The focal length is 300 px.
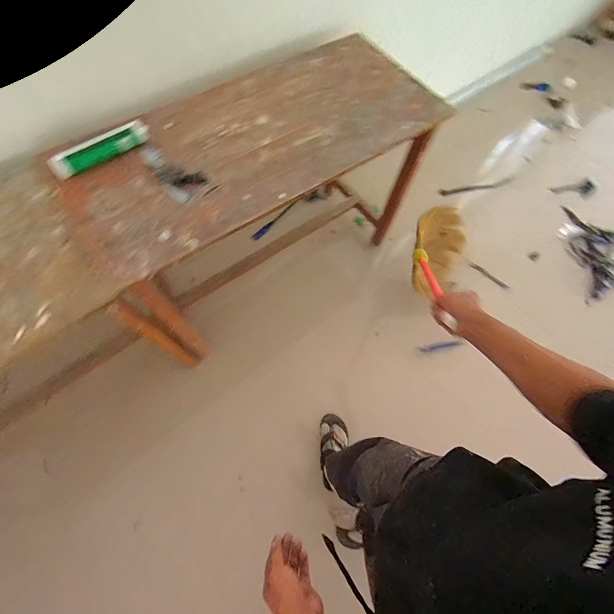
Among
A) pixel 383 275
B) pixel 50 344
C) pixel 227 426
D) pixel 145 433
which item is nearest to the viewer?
pixel 50 344

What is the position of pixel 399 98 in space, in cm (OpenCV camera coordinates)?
(29.0, -65.7, 95.9)

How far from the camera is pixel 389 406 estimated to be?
4.725ft

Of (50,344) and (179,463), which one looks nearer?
(50,344)

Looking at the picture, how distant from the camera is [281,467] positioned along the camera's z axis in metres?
1.501

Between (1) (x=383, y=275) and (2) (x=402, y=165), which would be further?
(1) (x=383, y=275)

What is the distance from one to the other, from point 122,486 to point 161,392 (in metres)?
0.363

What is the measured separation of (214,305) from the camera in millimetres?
1462

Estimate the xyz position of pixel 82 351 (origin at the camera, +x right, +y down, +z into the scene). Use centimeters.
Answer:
(-53.7, 10.5, 72.8)

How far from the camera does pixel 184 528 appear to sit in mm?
1233

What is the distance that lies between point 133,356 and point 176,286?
34.4 centimetres

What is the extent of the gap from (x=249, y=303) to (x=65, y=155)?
932 millimetres

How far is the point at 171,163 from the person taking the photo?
77.7 centimetres

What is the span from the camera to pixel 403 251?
5.233ft

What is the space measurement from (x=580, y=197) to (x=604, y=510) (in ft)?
7.286

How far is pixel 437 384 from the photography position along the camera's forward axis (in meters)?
1.302

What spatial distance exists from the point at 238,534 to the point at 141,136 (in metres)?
1.514

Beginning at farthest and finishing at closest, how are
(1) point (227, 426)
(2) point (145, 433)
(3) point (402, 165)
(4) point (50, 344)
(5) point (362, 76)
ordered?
1. (1) point (227, 426)
2. (2) point (145, 433)
3. (3) point (402, 165)
4. (5) point (362, 76)
5. (4) point (50, 344)

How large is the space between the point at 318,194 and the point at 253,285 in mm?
588

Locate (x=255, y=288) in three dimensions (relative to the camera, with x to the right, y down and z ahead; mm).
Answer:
(-262, -93, 1541)

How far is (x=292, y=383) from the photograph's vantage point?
1575 mm

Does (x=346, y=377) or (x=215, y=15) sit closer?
(x=215, y=15)

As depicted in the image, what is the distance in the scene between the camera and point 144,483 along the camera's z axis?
1221mm
